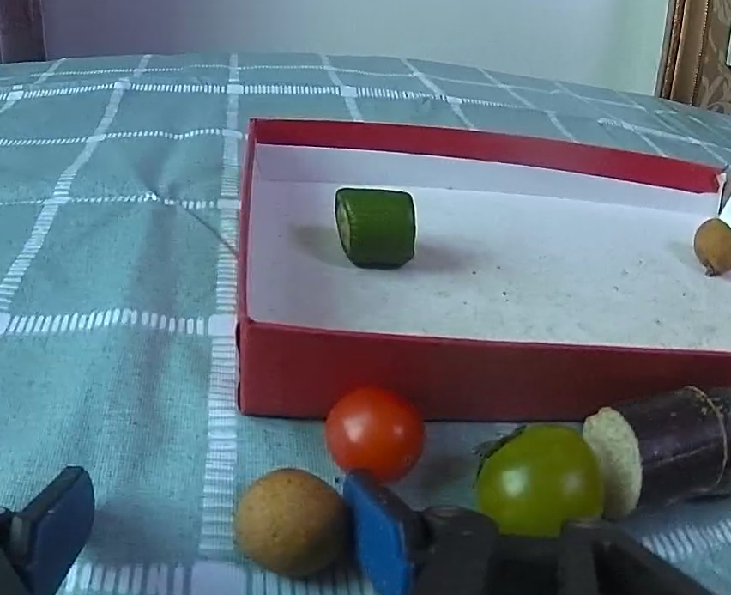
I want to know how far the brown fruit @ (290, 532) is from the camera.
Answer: Close to 13.7 centimetres.
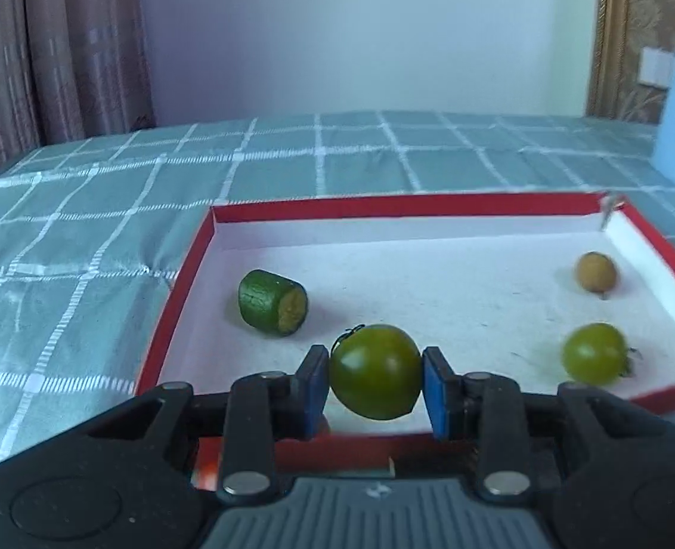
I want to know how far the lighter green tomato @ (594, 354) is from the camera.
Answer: Close to 19.1 centimetres.
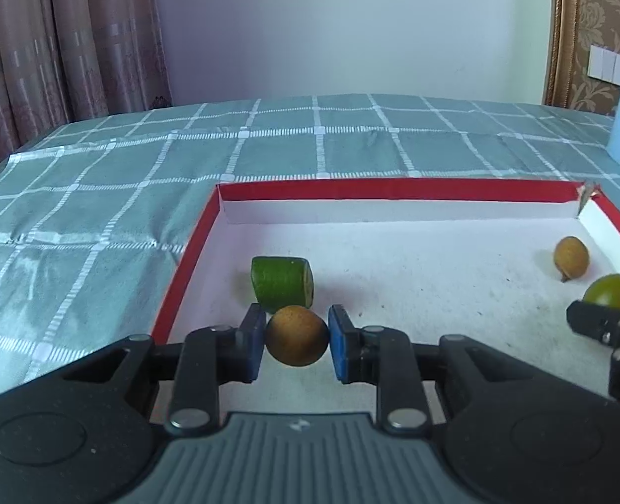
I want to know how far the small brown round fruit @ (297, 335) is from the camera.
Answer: Close to 13.5 centimetres.
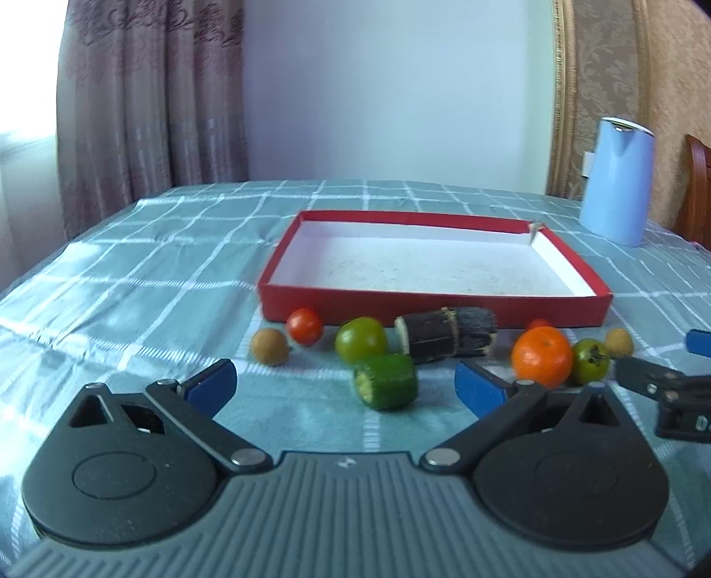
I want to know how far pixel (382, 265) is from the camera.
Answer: Close to 34.8 centimetres.
